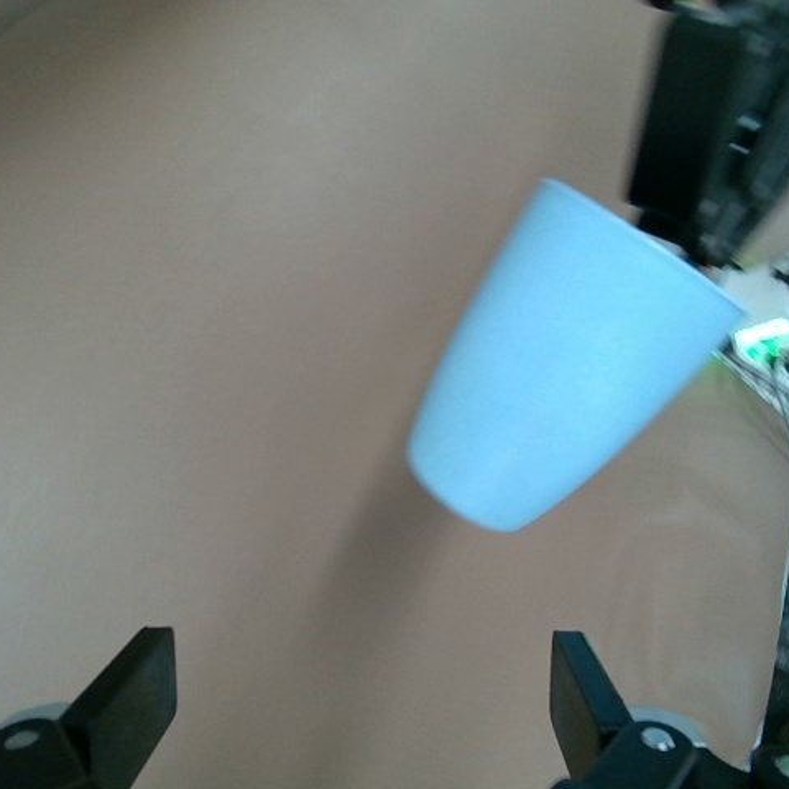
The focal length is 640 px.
true length of the light-blue cup: 17.1 cm
depth reading for the light-blue cup: 29.5 cm
width (the light-blue cup): 11.0 cm
